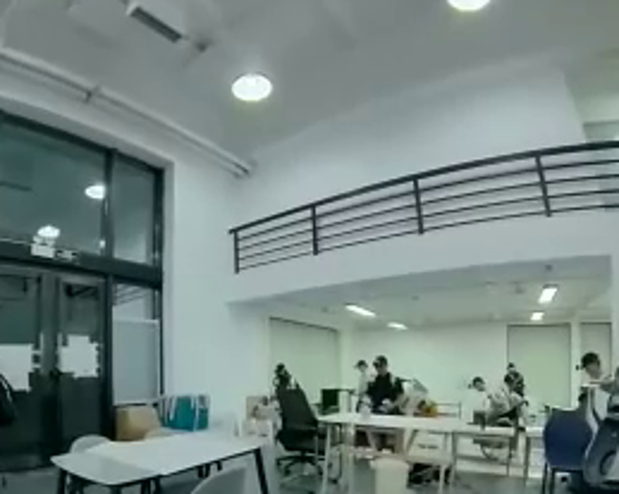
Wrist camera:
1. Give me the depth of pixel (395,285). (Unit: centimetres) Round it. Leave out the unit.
506
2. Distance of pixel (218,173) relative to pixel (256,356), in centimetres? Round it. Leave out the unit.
343
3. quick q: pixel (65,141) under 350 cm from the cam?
No
